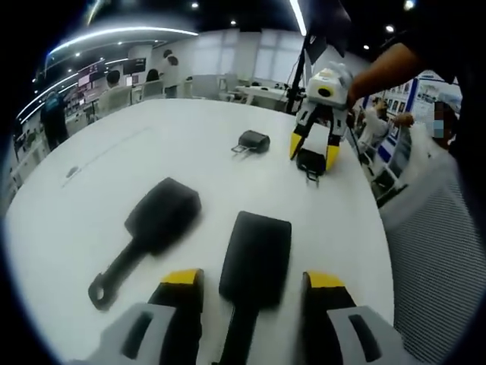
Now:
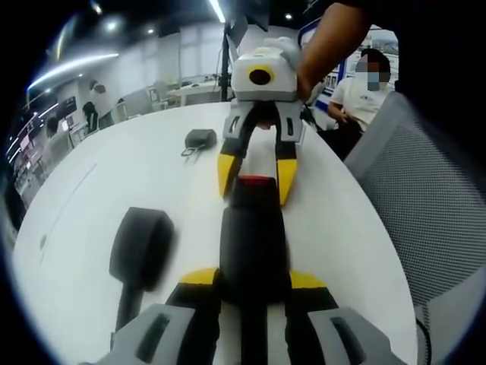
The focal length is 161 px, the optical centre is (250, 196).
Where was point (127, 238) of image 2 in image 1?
[154, 202]
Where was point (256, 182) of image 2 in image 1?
moved
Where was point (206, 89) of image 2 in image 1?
[274, 96]
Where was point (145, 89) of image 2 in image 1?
[216, 76]
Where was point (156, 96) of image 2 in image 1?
[224, 86]
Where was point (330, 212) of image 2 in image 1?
[348, 253]
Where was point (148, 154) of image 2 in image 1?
[201, 138]
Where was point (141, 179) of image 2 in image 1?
[186, 158]
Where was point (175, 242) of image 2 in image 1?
[195, 224]
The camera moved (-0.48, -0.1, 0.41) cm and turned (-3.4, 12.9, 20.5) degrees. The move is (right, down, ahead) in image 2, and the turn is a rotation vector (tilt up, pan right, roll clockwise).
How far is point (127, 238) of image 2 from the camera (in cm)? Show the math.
In image 1: (154, 202)
Lens distortion: too large to triangulate
Estimated depth ≈ 10.9 cm
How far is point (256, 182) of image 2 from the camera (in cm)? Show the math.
In image 1: it moved, so can't triangulate
Estimated depth ≈ 16.2 cm
